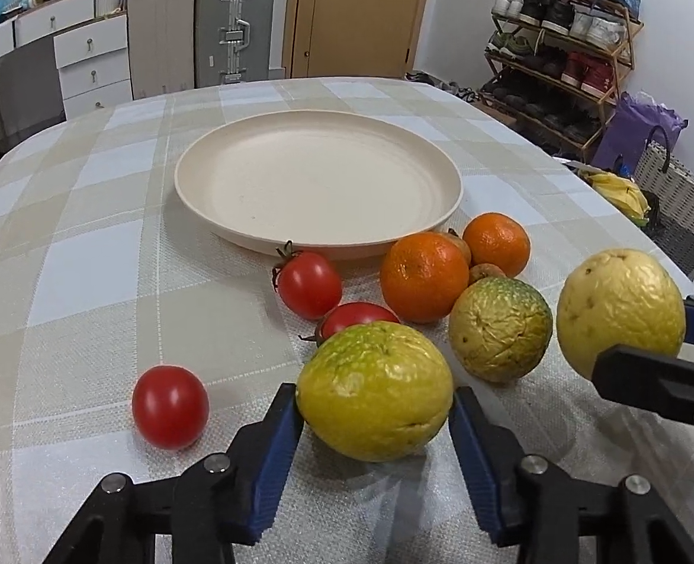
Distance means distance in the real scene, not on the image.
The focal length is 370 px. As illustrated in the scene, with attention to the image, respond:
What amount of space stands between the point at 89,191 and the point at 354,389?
0.377 meters

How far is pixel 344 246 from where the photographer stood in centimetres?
22.5

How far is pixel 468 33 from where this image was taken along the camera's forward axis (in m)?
2.432

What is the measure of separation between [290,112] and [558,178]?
1.236 ft

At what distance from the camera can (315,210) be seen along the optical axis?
0.302 meters

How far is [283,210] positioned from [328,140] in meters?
0.147

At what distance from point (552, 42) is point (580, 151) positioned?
2.545 feet

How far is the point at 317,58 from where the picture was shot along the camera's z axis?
2.633 meters

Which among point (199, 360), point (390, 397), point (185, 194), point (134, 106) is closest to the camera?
point (390, 397)

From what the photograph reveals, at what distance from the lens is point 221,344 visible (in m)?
0.204

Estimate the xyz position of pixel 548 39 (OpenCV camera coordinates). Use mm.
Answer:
(1200, -1532, 1631)

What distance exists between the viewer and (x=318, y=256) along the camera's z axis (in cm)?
21.6

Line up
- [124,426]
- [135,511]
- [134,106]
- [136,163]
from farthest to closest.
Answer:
[134,106], [136,163], [124,426], [135,511]

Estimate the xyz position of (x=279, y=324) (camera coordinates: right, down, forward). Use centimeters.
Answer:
(-4.1, 2.6, 21.9)

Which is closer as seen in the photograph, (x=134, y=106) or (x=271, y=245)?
(x=271, y=245)

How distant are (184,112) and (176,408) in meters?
0.491

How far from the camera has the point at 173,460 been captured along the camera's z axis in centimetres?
15.1

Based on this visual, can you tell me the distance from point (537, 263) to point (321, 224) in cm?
18.9

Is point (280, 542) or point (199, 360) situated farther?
point (199, 360)

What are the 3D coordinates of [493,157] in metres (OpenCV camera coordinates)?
(0.197, -0.172, 0.450)

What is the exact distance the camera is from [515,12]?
4.892 ft

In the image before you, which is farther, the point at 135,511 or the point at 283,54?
the point at 283,54

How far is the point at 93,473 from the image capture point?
5.33 inches
